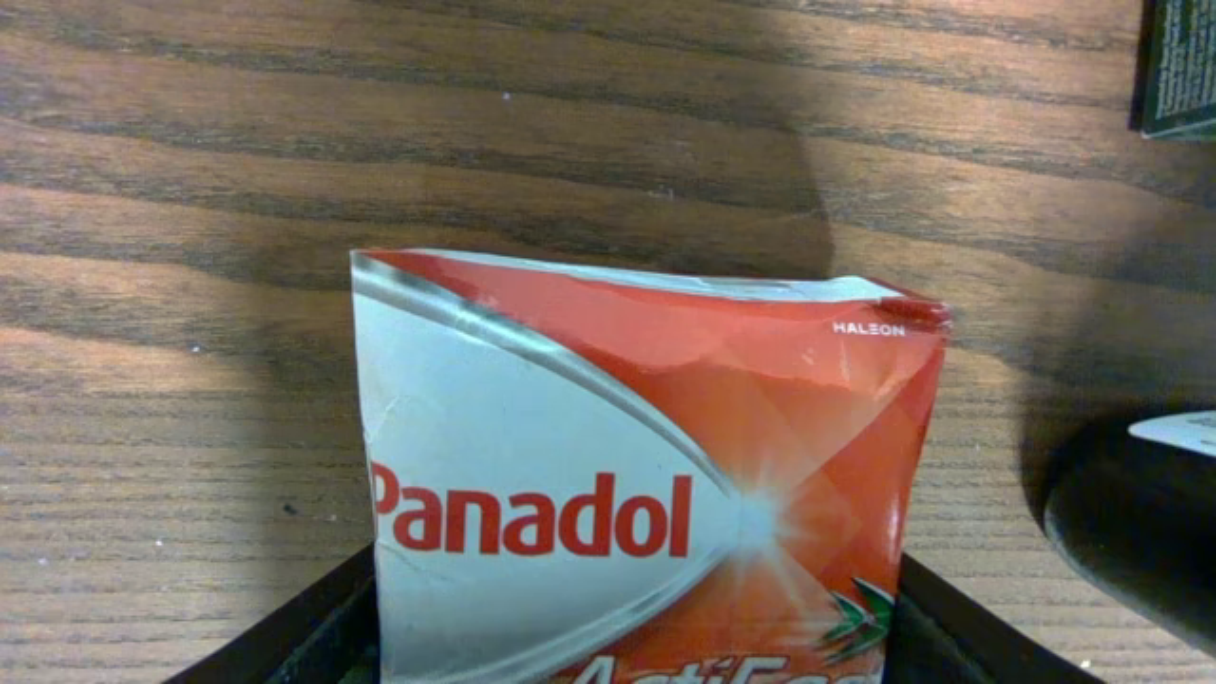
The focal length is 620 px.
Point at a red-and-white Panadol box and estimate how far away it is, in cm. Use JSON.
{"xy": [643, 430], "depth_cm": 6.6}
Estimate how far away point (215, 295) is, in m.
0.10
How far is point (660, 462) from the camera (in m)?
0.07
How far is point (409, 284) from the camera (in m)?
0.06
